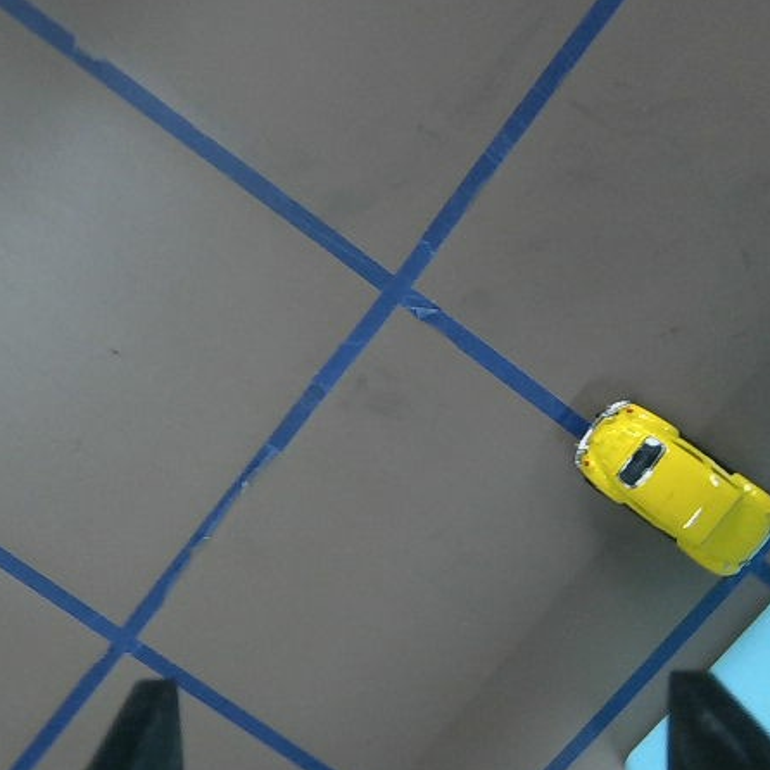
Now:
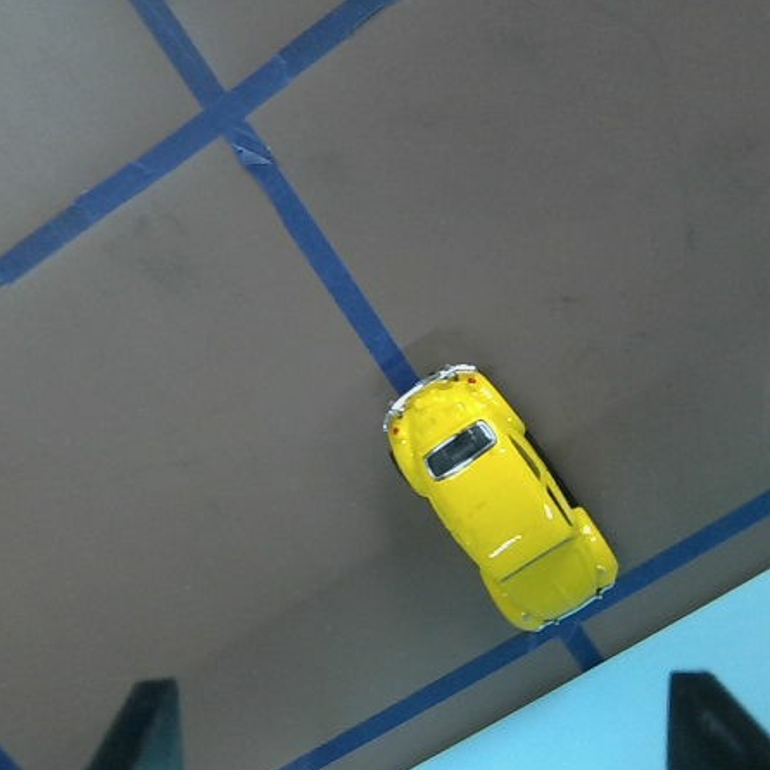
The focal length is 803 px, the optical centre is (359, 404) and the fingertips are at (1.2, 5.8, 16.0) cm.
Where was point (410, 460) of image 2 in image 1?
[605, 480]
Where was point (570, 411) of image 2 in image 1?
[703, 407]
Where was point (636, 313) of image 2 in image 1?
[726, 322]
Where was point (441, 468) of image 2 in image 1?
[632, 479]
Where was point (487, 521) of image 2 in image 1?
[678, 505]
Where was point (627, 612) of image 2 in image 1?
out of view
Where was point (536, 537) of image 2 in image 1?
[715, 505]
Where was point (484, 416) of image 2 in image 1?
[649, 433]
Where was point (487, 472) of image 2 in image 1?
[667, 470]
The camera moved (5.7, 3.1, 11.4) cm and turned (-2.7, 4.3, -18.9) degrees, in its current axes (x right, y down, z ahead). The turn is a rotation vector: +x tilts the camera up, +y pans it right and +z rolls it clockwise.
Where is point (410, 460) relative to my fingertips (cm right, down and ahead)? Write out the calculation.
Same point in image 1: (605, 480)
Lens distortion: small
Without the rotation = (605, 480) rotated by (2.7, -4.3, 18.9) degrees = (510, 506)
Disparity in x = 510 - 410 = 100 px
Pixels from centre = 510 - 359 = 151 px
Depth = (focal length · move right - pixels from centre · move ahead) / disparity = (803 · 5.7 - 151 · 11.4) / 100 = (4577.1 - 1721.4) / 100 = 2855.7 / 100 = 28.6 cm
Right of the camera = (x - centre x) · depth / focal length = (410 - 359) · 28.6 / 803 = 1.8 cm
Down from the camera = (y - centre y) · depth / focal length = (460 - 404) · 28.6 / 803 = 2.0 cm
Offset = (right, down, depth) - fingertips = (1.8, 2.0, 28.6) - (1.2, 5.8, 16.0) = (0.6, -3.8, 12.6) cm
Between the fingers? no
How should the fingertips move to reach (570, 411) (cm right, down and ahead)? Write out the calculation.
Same point in image 1: (703, 407)
Lens distortion: small
Without the rotation = (703, 407) rotated by (2.7, -4.3, 18.9) degrees = (621, 469)
Disparity in y = 469 - 411 = 58 px
Pixels from centre = 469 - 404 = 65 px
Depth = (focal length · move down - pixels from centre · move ahead) / disparity = (803 · 3.1 - 65 · 11.4) / 58 = (2489.3 - 741) / 58 = 1748.3 / 58 = 30.1 cm
Right of the camera = (x - centre x) · depth / focal length = (570 - 359) · 30.1 / 803 = 7.9 cm
Down from the camera = (y - centre y) · depth / focal length = (411 - 404) · 30.1 / 803 = 0.3 cm
Offset = (right, down, depth) - fingertips = (7.9, 0.3, 30.1) - (1.2, 5.8, 16.0) = (6.7, -5.5, 14.1) cm
Between the fingers? no
